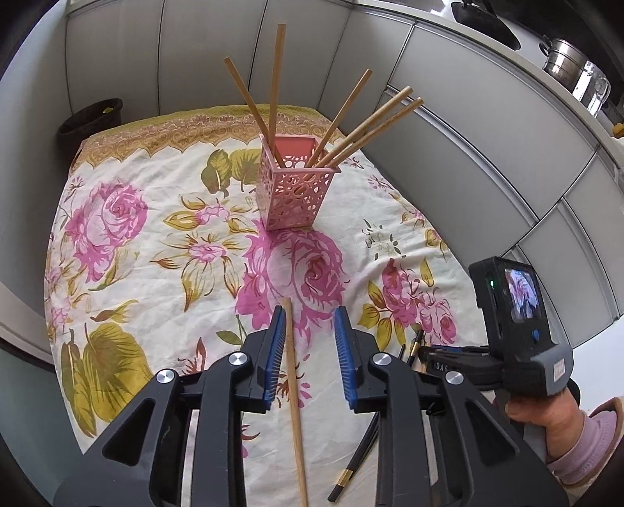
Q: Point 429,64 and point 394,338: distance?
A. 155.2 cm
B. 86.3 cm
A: B
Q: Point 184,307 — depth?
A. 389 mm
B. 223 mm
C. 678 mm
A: B
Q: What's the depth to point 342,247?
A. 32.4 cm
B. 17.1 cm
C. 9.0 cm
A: A
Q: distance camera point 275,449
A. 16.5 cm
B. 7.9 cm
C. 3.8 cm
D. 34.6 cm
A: A
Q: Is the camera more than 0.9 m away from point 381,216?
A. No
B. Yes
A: A
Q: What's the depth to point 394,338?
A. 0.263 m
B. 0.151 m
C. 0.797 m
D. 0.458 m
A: A
